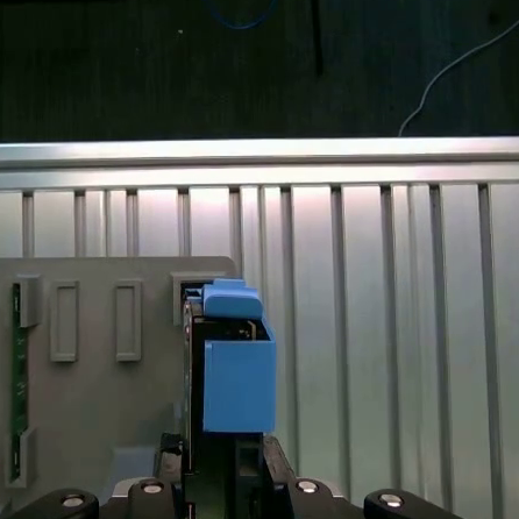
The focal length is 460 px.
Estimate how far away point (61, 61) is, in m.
1.175
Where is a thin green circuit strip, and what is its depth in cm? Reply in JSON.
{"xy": [20, 362], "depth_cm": 32.5}
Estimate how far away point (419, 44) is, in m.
1.228
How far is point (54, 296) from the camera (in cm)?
33.3
